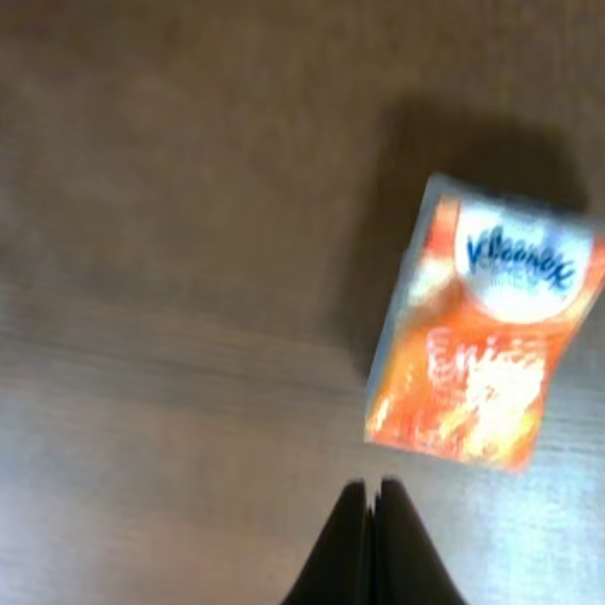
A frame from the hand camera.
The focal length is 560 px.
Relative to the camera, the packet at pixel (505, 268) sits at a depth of 141 millimetres.
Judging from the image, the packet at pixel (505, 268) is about 75 millimetres long.
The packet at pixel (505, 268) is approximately 47 millimetres in width.
